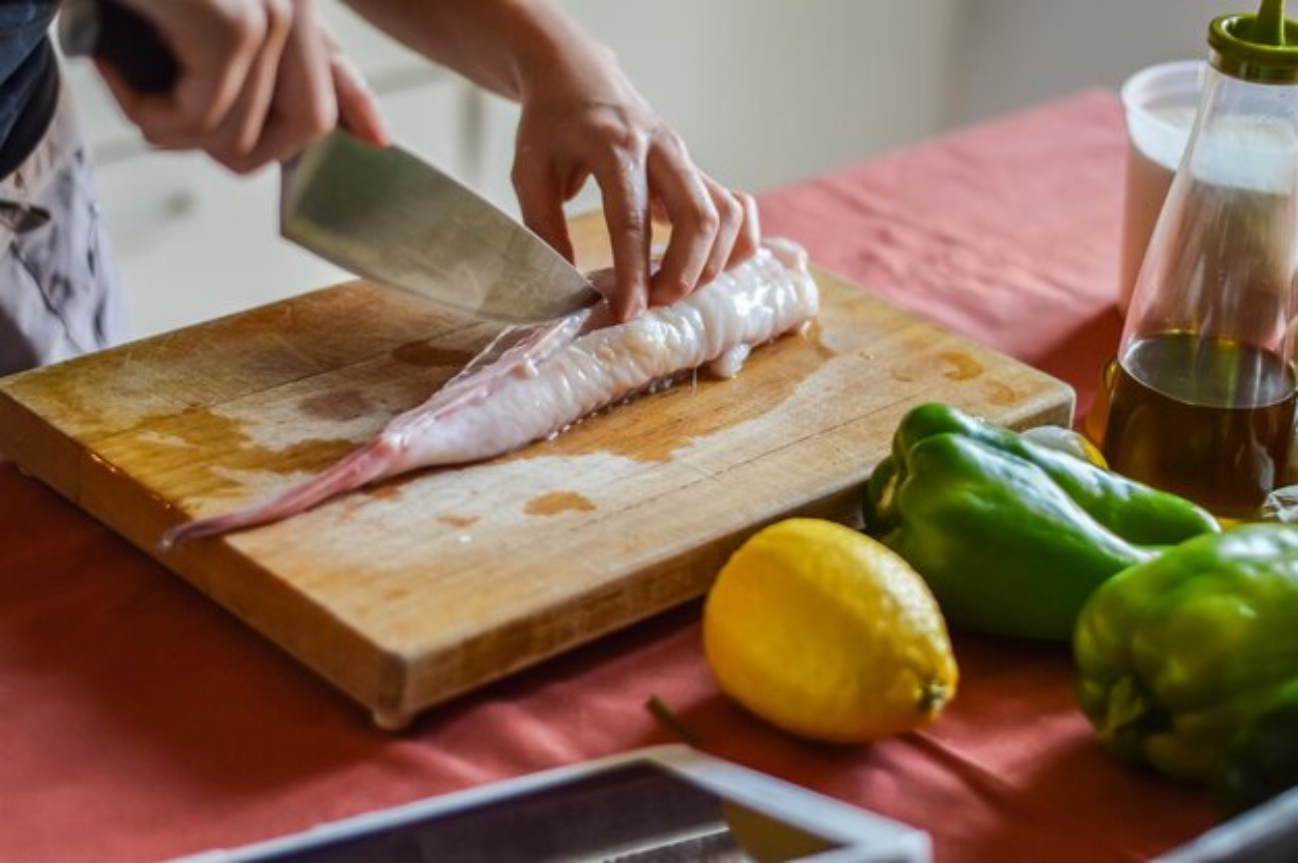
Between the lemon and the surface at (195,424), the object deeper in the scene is the surface at (195,424).
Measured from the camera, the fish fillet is 1.25 m away.
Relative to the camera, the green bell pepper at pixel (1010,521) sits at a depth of 1.11 m.
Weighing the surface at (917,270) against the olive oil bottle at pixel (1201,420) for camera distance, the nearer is the olive oil bottle at pixel (1201,420).
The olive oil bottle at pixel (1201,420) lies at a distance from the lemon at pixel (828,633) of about 0.22 m.
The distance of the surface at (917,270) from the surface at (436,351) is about 0.30 m.
